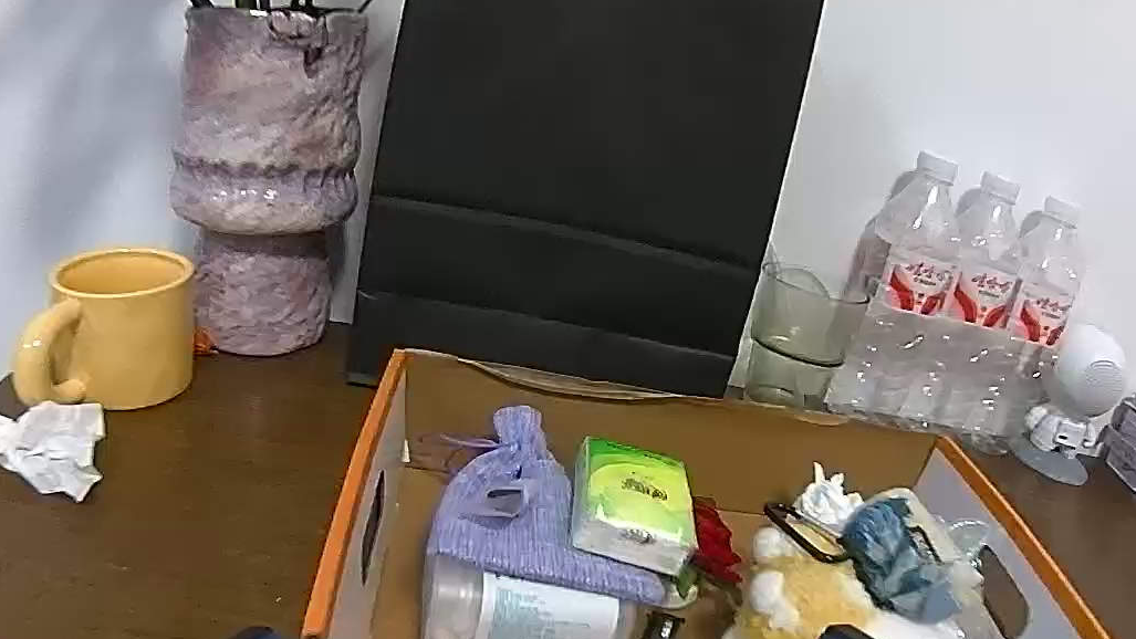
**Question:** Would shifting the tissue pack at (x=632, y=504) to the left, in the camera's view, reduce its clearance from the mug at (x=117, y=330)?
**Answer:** yes

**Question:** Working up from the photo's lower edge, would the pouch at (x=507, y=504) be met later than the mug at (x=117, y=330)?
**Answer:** no

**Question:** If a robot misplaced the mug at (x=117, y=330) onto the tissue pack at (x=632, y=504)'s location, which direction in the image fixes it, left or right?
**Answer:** left

